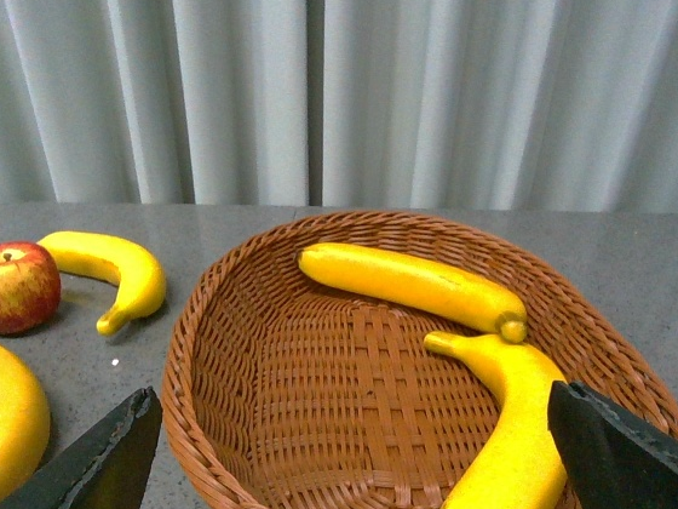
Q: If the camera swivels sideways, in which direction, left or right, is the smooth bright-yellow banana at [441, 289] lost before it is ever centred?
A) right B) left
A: B)
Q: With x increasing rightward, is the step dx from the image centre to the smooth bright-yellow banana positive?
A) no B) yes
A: B)
